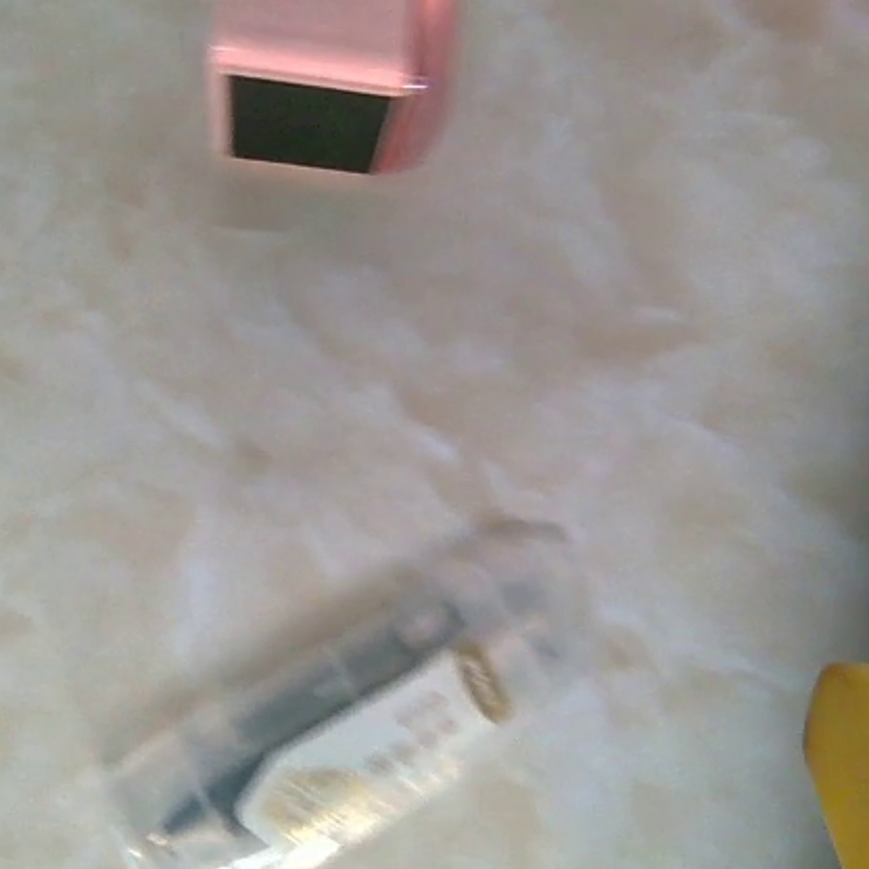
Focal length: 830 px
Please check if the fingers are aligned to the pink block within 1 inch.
No.
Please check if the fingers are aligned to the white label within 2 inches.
No.
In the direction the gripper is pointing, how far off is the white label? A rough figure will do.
Approx. 3 inches.
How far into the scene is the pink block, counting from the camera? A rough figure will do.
Approx. 8 inches.
